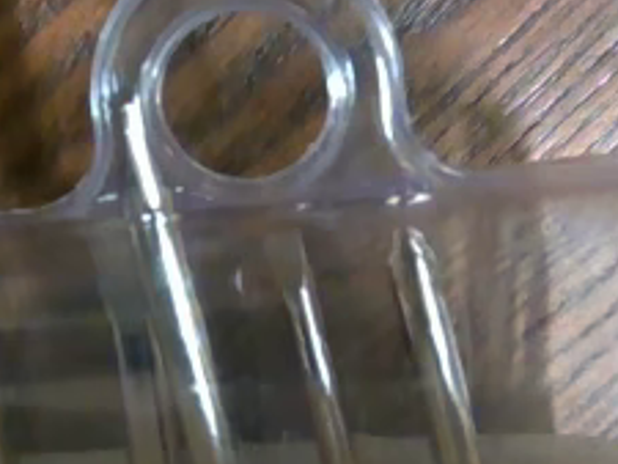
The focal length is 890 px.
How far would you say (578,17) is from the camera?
0.081 m

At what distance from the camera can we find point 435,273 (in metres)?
0.082

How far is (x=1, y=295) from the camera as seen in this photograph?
0.257 feet

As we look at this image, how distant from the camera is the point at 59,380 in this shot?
0.261ft

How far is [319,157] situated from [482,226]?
0.016m

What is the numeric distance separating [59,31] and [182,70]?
0.036ft

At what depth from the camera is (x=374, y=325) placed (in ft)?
0.269

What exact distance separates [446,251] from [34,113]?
1.52 inches

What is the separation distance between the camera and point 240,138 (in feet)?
0.262

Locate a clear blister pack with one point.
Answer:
(284,385)

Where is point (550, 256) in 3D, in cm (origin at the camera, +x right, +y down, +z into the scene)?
(2.1, 0.2, 8.3)

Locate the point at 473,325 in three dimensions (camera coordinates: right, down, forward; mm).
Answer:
(15, 9, 83)

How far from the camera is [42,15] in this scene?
7.7 cm

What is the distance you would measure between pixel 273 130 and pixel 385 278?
0.054ft

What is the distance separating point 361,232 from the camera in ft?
0.265
